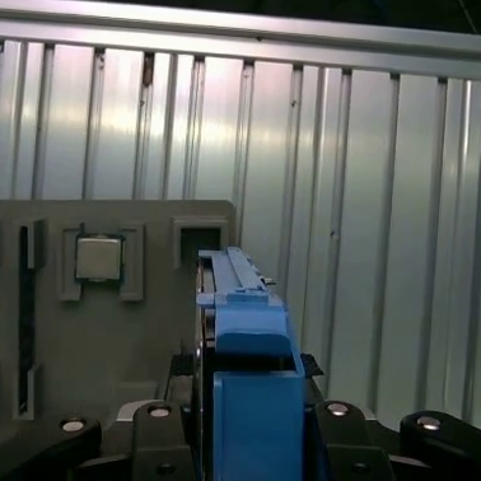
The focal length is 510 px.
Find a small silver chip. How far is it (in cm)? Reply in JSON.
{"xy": [99, 257], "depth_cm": 37.7}
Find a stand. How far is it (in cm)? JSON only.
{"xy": [17, 381], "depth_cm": 36.7}
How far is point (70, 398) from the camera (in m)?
0.387
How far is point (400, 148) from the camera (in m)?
0.409
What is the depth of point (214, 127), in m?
0.404
